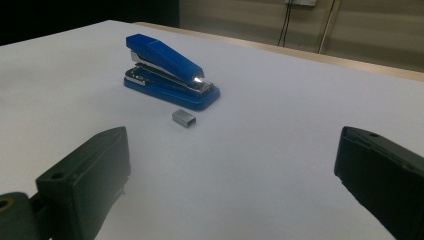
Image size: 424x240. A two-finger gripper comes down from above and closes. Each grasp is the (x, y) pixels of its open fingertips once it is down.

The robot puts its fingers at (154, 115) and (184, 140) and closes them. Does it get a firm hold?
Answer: No

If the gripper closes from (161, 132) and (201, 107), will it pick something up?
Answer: No

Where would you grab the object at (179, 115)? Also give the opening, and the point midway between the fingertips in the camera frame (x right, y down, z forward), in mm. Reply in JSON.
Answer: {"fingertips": [[174, 125], [193, 113]], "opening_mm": 27, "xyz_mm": [-29, 0, 234]}

